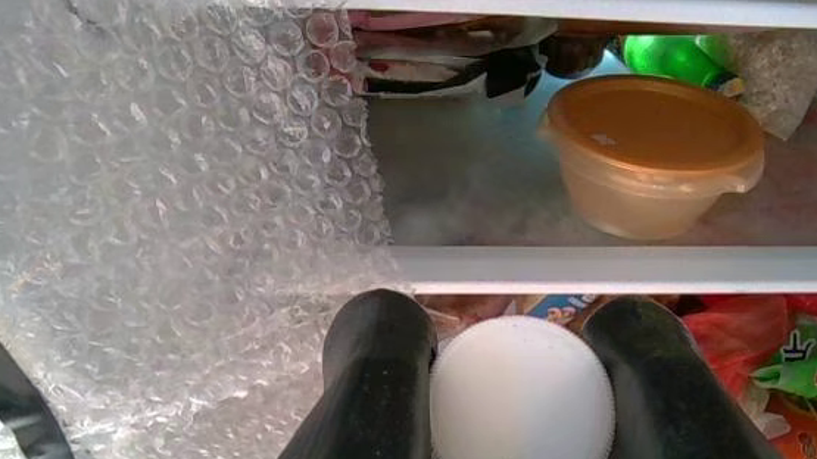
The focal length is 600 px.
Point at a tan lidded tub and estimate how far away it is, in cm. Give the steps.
Pixel: (649, 149)
Edges: (558, 157), (764, 157)
Span in pixels = 764 − 558 = 206 px
Real span ≈ 11.9 cm
Distance = focal length × real span ÷ span in pixels = 600 × 11.9 ÷ 206 = 34.7 cm
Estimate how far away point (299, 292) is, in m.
0.209
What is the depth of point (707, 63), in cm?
47.0
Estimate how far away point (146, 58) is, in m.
0.156
